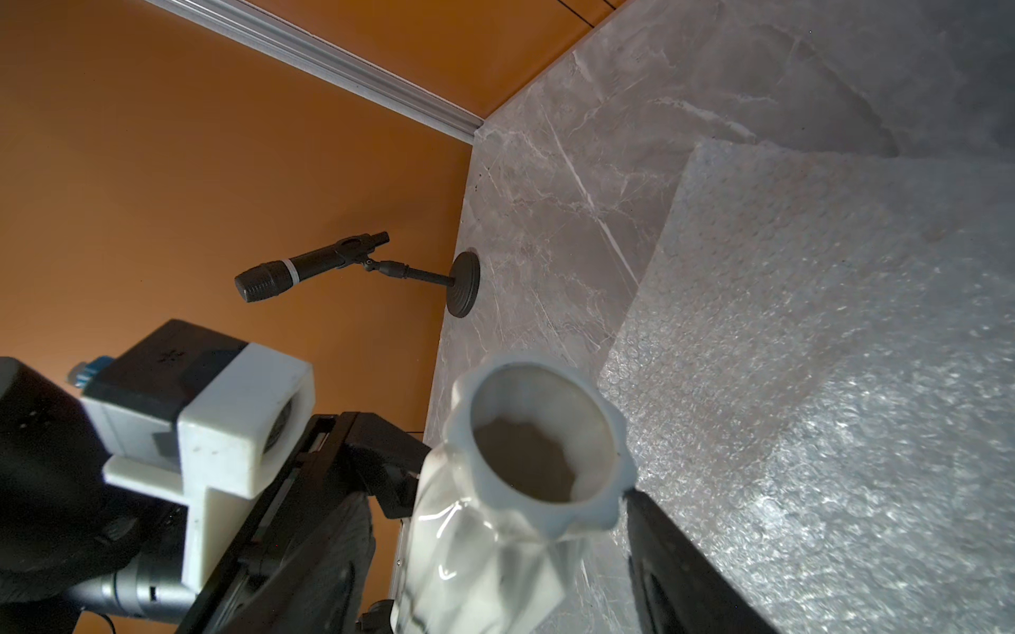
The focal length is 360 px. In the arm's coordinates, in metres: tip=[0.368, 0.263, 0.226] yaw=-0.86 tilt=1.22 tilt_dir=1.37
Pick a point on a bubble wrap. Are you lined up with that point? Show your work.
Bubble wrap: at (809, 373)
Spot straight below the gripper: (827, 487)
Gap right in the picture ≈ 0.006 m (as if seen from straight overhead; perspective puts the point's pixel left of the landing spot)
Gap up in the picture ≈ 0.058 m
Picture right, in the arm's axes = (cos(yaw), sin(yaw)) = (cos(-0.86), sin(-0.86)) = (0.652, -0.758)
Picture up, in the arm's axes = (-sin(yaw), cos(yaw)) = (0.758, 0.652)
Move = gap right × picture right + gap up × picture up = 0.006 × (0.652, -0.758) + 0.058 × (0.758, 0.652) = (0.048, 0.033) m
Goal = tip + move = (0.368, 0.263) + (0.048, 0.033) = (0.416, 0.296) m
Length of the move = √(0.048² + 0.033²) = 0.058 m
Lined up (within 0.02 m)? 0.058 ≥ 0.02, so no
